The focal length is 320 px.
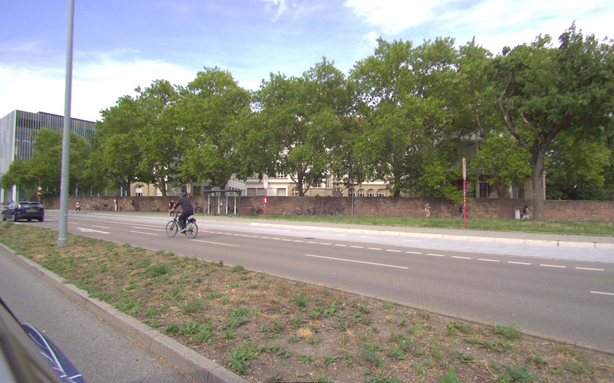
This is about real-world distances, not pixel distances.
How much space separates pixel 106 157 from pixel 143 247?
3744 cm

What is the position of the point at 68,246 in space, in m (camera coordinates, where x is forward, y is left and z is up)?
(9.49, 6.94, -1.63)

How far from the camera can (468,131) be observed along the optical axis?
38670 mm

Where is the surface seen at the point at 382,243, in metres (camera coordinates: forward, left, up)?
(13.47, -3.38, -2.16)

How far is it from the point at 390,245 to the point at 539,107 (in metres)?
10.9

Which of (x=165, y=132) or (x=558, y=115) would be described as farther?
(x=165, y=132)

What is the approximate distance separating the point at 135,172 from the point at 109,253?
41.6 m

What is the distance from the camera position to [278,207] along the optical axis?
3872 cm

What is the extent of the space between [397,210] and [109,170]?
3950 cm

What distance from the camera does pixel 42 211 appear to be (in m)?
22.8

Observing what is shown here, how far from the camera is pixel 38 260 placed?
7451mm

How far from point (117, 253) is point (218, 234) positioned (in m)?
8.98

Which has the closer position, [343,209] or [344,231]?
[344,231]

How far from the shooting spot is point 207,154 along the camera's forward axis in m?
33.4

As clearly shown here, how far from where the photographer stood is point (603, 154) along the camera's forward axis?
95.1 feet

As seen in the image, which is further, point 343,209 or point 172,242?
point 343,209

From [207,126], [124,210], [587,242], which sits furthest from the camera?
[124,210]

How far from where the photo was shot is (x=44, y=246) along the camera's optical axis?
9.93 meters

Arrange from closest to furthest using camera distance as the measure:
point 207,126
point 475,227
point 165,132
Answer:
point 475,227
point 207,126
point 165,132

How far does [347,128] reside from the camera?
3774cm

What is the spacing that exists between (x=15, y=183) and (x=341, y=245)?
69926 mm

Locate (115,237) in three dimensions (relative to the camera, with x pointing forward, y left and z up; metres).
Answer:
(13.86, 8.12, -2.00)

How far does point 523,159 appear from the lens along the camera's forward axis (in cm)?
2932
